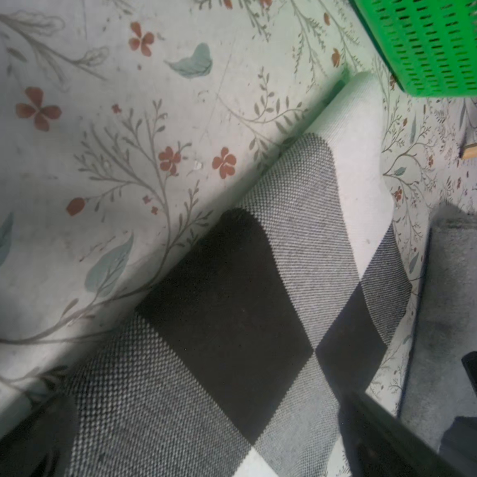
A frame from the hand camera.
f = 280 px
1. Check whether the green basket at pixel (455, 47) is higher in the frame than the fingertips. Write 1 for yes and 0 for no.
1
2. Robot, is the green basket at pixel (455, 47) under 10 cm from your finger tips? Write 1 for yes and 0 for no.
0
